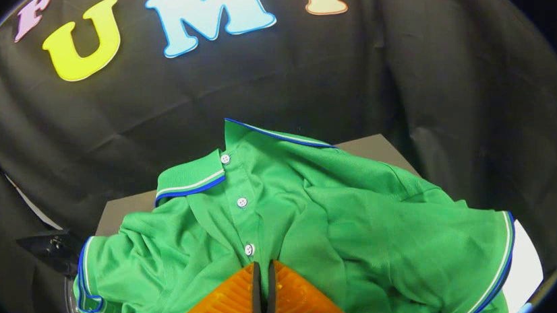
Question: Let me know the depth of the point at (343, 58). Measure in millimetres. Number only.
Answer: 711

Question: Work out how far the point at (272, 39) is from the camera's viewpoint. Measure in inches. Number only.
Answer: 24.2

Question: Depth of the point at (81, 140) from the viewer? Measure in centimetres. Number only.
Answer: 56.5

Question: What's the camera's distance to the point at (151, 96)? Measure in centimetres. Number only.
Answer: 61.9

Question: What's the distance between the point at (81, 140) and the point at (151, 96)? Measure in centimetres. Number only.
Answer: 33.6

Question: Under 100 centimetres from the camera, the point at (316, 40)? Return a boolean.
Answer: true

